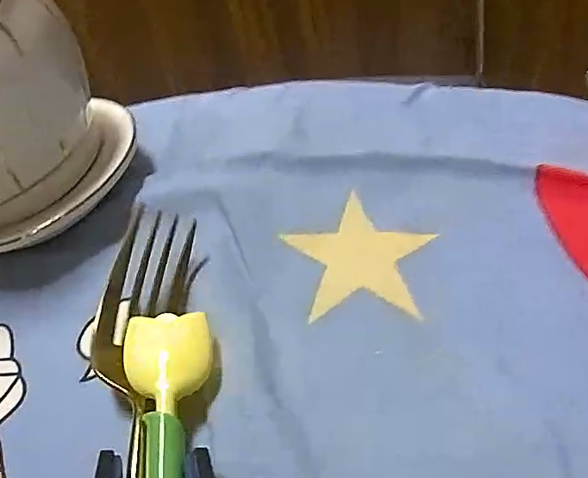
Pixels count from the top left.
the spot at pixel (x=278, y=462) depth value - 0.127 m.
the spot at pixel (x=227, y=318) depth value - 0.162 m.
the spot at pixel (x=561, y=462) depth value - 0.117 m.
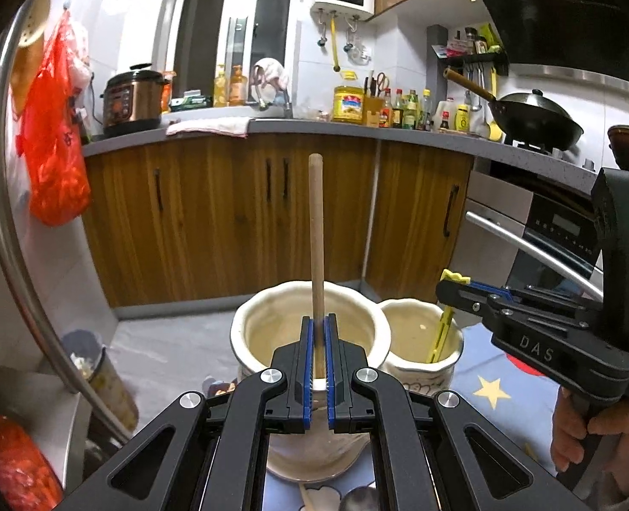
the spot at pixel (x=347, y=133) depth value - 0.895 m.
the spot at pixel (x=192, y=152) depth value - 0.779 m.
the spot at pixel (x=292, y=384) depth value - 0.077 m.
